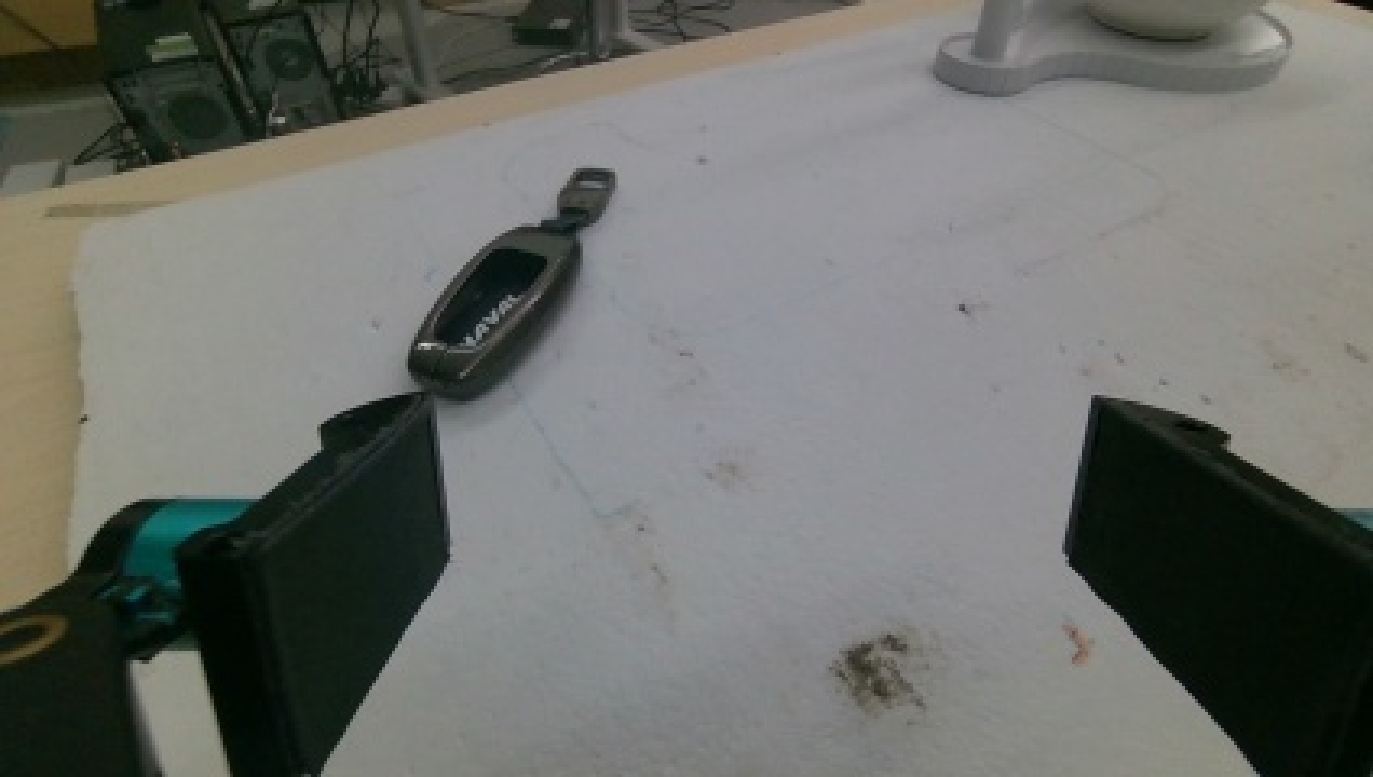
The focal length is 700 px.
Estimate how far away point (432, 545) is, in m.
0.095
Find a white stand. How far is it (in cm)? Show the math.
Position in the image: (1047, 43)
Opposite edges: (943, 48), (1290, 48)
Span in pixels = 1290 - 943 = 347 px
Real span ~ 22.9 cm
Distance = focal length * real span / span in pixels = 700 * 22.9 / 347 = 46.2 cm
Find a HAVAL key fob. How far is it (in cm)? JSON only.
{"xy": [503, 299], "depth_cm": 25.7}
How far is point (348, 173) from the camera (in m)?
0.347
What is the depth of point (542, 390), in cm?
24.3
